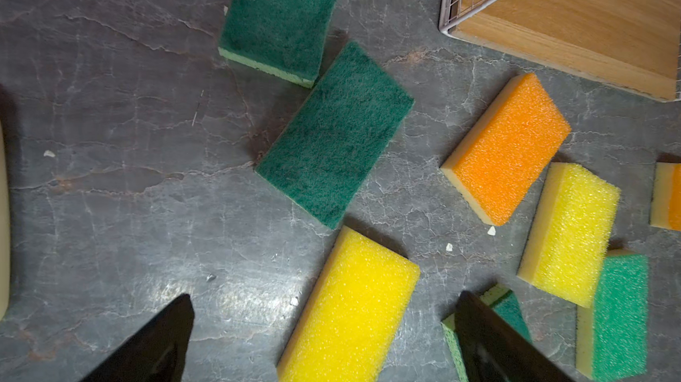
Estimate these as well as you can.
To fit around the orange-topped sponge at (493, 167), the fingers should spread 0.072 m.
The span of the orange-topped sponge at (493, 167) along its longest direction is 0.119 m.
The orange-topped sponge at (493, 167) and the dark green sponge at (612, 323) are 0.209 m apart.
